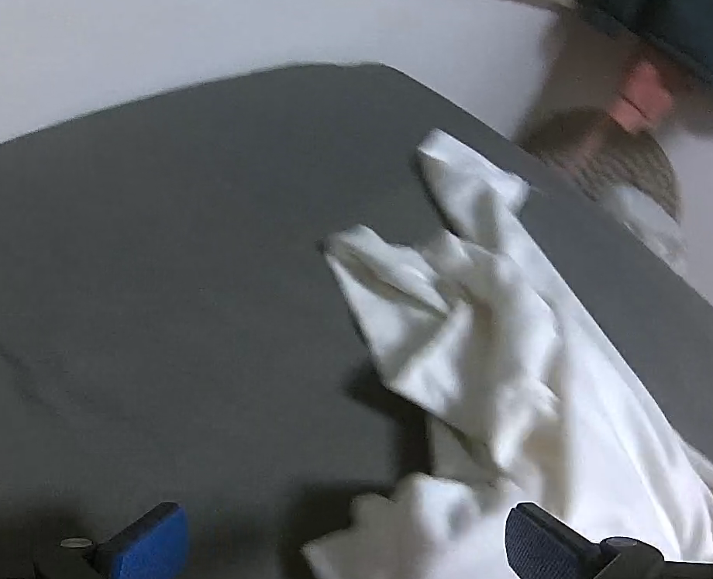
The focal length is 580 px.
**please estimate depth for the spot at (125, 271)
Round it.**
It's 11in away.

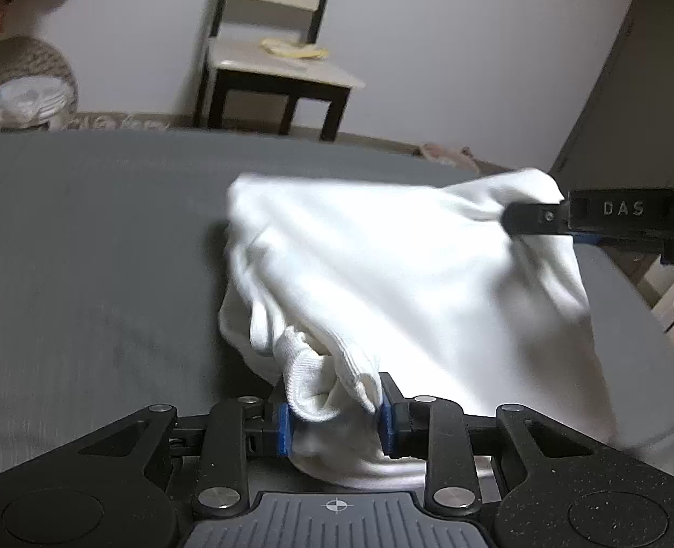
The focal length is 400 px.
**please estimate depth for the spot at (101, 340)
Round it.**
It's 7in away.

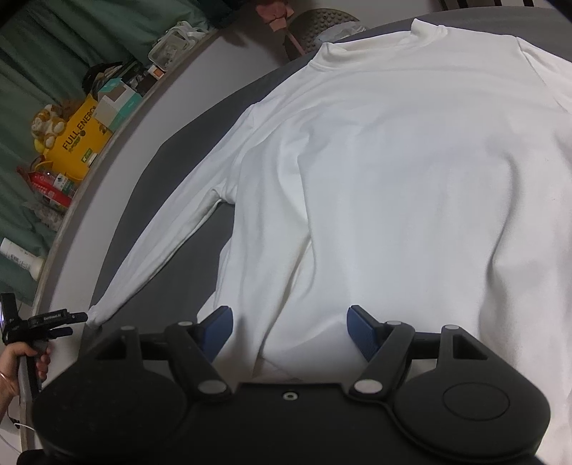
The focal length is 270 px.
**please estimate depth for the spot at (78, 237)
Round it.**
It's 20in away.

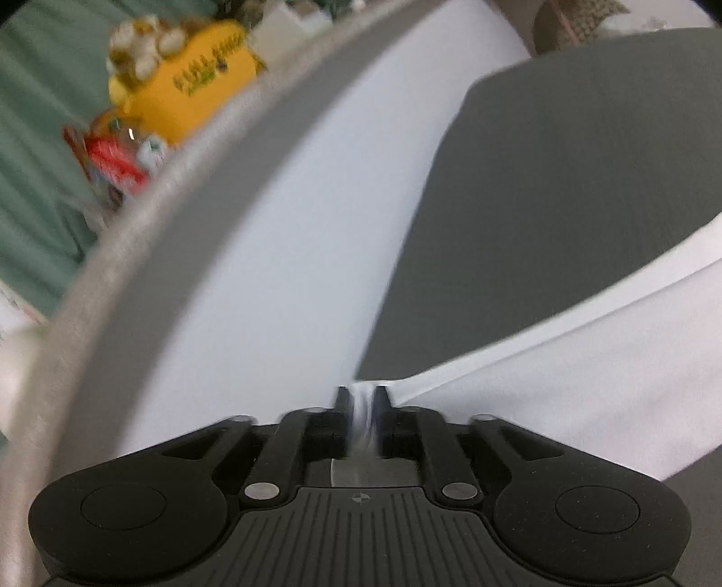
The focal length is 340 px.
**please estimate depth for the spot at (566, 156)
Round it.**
It's 8in away.

